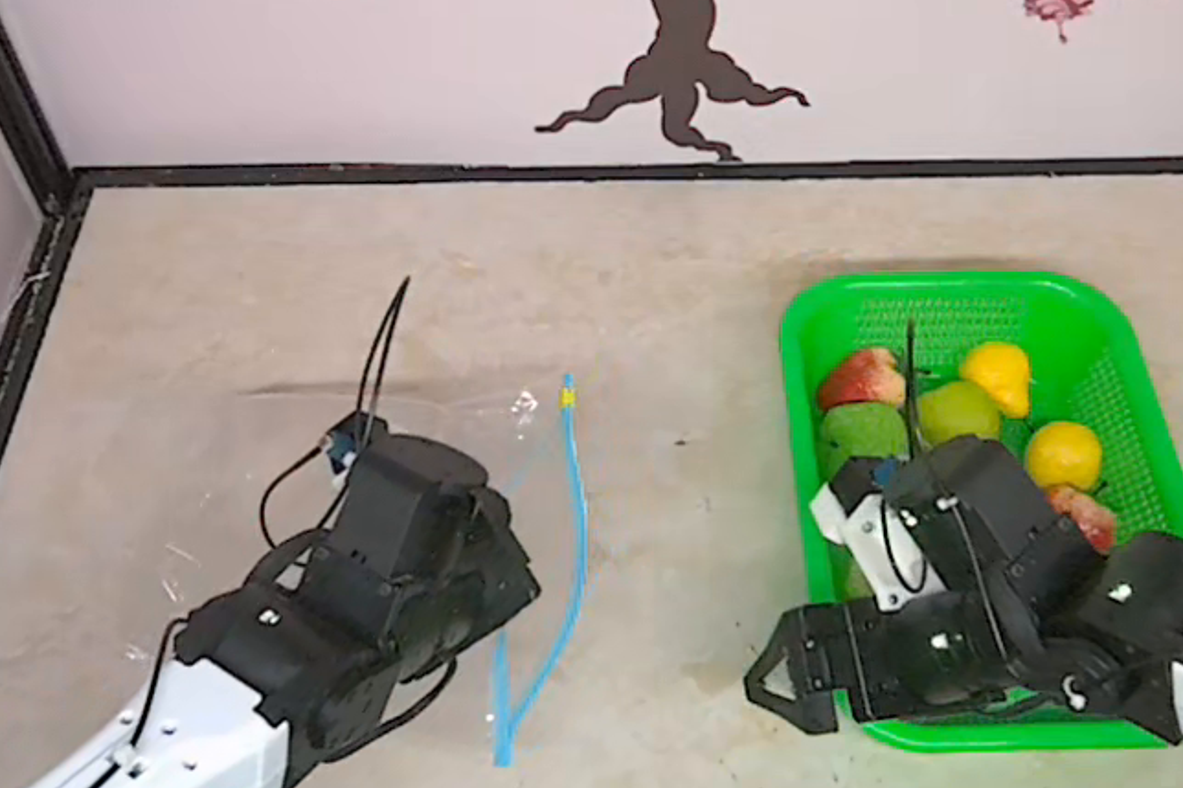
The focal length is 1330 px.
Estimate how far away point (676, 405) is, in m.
1.083
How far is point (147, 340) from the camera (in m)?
1.129
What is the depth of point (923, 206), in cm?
121.5
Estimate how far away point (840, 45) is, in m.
1.196
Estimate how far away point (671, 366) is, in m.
1.115
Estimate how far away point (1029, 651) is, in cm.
61.7
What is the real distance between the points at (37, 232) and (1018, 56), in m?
0.926
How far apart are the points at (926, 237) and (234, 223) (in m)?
0.629
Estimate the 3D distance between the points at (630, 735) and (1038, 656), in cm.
37.8
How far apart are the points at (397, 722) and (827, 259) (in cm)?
60.3
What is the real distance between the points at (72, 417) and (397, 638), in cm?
56.0
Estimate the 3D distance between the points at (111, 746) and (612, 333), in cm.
65.0
